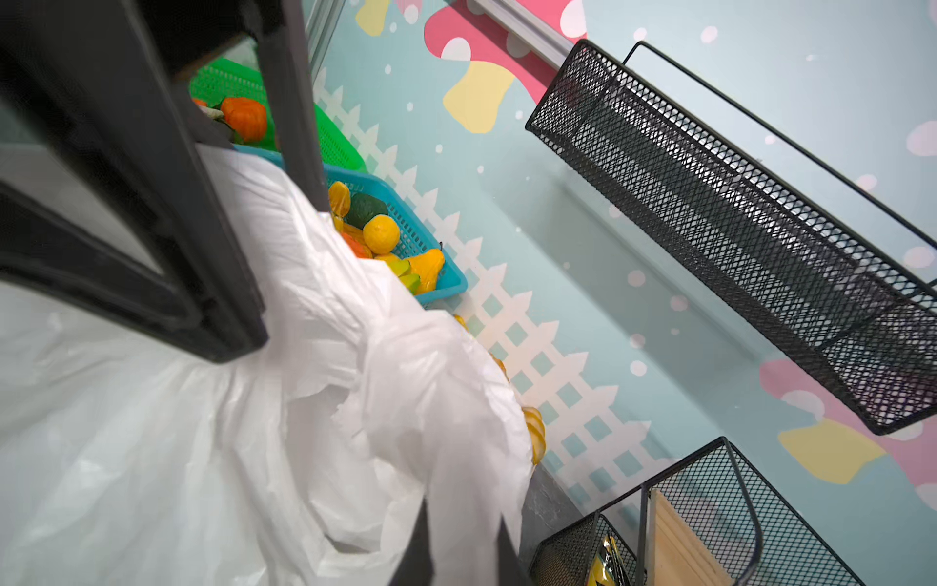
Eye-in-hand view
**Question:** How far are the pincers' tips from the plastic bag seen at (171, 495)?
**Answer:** I'd put it at 8.1 cm.

